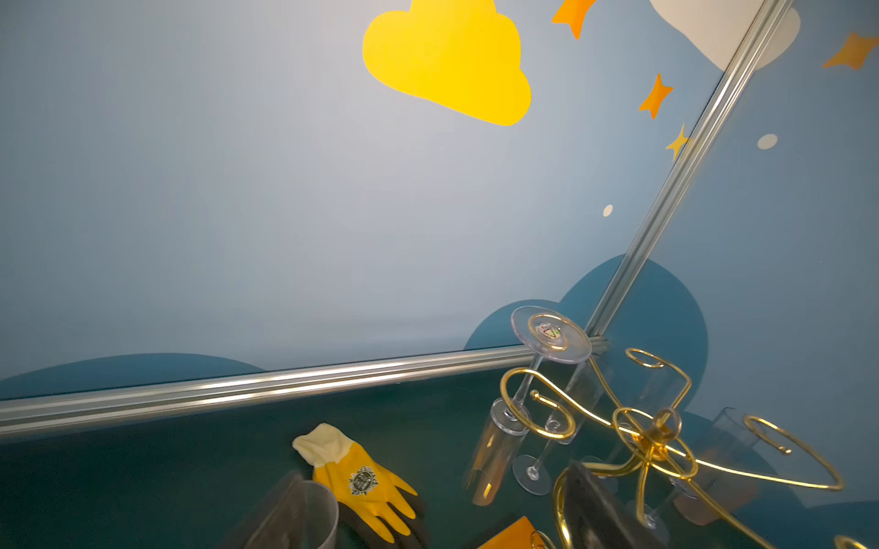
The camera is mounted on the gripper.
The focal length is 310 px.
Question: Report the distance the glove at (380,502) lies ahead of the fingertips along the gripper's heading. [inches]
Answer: 8.4 in.

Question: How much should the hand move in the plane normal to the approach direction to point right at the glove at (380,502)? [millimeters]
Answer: Left by 71 mm and down by 336 mm.

